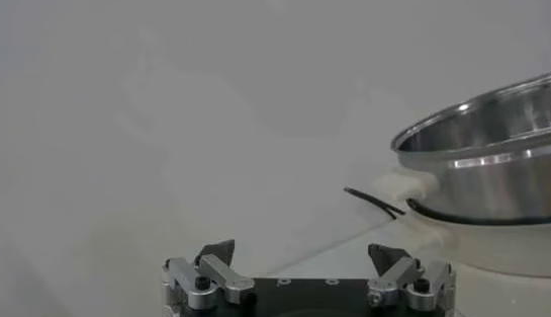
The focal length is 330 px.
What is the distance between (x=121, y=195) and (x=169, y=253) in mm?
156

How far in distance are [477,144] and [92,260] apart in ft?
2.483

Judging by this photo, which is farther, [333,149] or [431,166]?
[333,149]

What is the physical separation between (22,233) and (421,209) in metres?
0.763

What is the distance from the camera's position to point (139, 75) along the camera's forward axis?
67.5 cm

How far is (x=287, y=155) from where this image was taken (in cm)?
70.6

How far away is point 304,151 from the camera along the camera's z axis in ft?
2.320

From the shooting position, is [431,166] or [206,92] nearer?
[431,166]

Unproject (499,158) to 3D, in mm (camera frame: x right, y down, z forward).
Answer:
(192, 0, 277)

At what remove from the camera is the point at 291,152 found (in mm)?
706

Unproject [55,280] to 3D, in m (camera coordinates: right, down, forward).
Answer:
(-0.465, 0.256, 0.701)

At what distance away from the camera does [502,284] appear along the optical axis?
322 mm

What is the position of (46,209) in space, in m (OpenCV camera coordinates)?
(-0.472, 0.104, 0.689)

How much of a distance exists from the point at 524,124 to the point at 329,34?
386mm

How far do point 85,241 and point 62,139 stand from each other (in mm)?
216

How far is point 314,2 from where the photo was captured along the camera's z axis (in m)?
0.672

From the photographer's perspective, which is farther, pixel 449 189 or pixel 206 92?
pixel 206 92

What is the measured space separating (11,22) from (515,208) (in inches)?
33.47

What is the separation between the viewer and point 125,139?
68.6cm

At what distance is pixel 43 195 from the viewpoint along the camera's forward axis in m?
0.686

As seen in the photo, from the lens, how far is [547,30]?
2.354 feet
